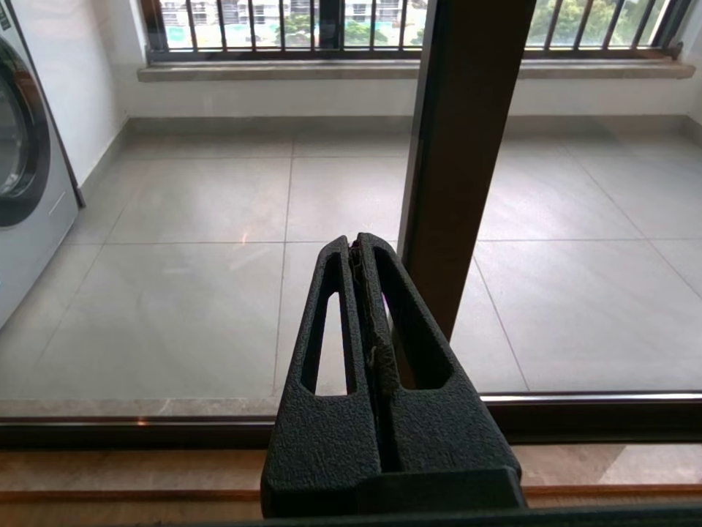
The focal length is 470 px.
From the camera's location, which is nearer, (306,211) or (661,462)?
(661,462)

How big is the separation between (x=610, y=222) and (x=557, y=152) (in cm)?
40.8

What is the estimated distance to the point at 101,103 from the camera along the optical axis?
1.59m

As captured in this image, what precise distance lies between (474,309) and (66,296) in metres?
1.12

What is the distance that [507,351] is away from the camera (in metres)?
1.20

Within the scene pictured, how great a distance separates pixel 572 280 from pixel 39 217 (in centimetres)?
150.4

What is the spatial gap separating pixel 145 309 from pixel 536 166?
1.44 m

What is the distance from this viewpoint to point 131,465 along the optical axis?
35.70 inches

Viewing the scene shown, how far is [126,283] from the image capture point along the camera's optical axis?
1275 millimetres

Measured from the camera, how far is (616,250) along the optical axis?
148.5 centimetres

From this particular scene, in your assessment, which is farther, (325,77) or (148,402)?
(325,77)

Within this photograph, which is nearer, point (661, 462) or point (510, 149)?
point (661, 462)

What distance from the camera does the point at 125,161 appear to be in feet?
5.54

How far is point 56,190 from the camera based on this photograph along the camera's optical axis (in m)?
1.28

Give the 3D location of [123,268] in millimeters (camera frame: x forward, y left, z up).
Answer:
(1319, 662, -15)

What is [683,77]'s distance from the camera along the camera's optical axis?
1.88 meters

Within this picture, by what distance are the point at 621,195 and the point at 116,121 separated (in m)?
1.84

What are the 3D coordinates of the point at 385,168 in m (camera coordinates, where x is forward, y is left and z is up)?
(1.724, -0.124, 0.342)

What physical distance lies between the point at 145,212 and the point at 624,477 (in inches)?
56.89

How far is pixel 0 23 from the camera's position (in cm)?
104.0

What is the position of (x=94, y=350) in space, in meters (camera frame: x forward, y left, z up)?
(1.117, 0.638, -0.219)
